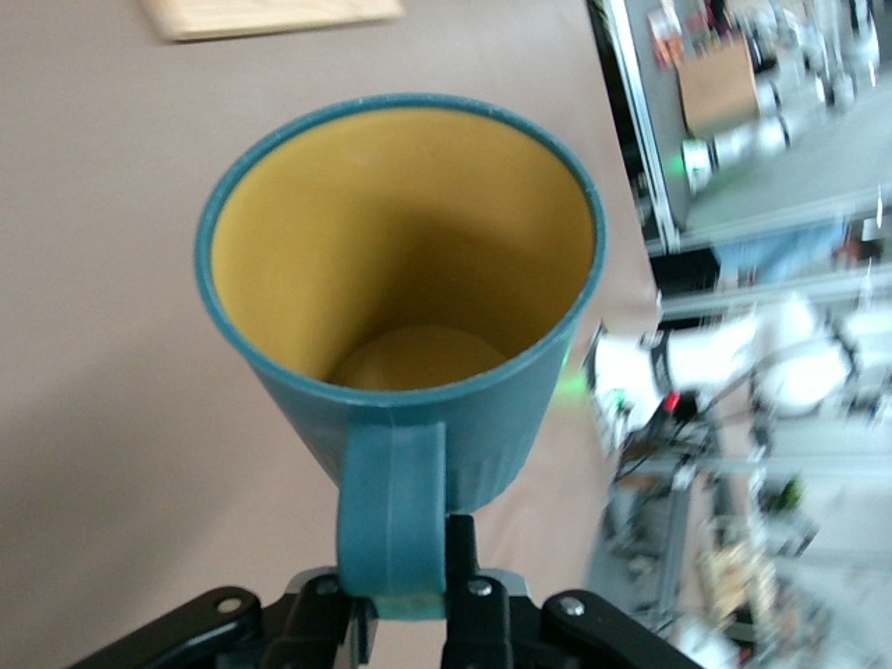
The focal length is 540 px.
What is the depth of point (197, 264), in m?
0.103
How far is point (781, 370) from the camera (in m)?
1.018
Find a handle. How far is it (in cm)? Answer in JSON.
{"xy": [392, 505], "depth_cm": 9.2}
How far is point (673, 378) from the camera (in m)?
1.150
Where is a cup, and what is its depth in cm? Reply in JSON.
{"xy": [400, 250], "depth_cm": 15.8}
